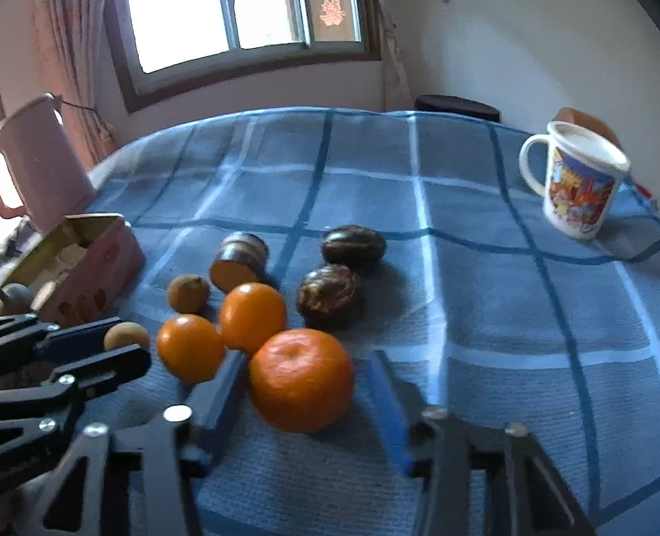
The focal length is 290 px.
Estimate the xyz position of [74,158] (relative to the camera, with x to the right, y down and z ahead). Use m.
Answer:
(-0.423, -0.196, 0.319)

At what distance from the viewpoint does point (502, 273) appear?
186 millimetres

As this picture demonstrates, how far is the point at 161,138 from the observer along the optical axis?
378 mm

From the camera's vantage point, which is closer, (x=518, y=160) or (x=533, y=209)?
(x=533, y=209)

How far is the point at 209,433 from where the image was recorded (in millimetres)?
64

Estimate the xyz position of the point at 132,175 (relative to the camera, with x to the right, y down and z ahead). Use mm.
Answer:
(-307, -152, 363)

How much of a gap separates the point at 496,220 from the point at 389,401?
0.22 meters

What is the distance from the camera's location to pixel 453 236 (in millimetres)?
215

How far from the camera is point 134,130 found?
0.89 metres

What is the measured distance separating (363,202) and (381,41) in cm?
232.9

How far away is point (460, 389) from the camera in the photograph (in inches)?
4.79

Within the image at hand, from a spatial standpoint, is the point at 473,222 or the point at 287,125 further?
the point at 287,125

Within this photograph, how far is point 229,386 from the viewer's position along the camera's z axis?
8.8cm

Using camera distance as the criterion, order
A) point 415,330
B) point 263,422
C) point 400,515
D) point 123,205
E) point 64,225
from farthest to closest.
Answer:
point 123,205
point 64,225
point 415,330
point 263,422
point 400,515

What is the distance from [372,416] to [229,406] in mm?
70

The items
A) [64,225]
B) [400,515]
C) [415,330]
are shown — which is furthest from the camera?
[64,225]

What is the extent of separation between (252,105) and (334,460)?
156.3cm

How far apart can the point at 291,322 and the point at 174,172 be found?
30.8 cm

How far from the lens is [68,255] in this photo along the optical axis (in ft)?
0.79

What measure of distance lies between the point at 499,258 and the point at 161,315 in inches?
9.88

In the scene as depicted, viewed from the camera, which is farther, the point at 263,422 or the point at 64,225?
the point at 64,225

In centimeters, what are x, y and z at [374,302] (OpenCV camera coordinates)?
(2.7, 2.0, 17.2)

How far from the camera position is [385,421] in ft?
0.28
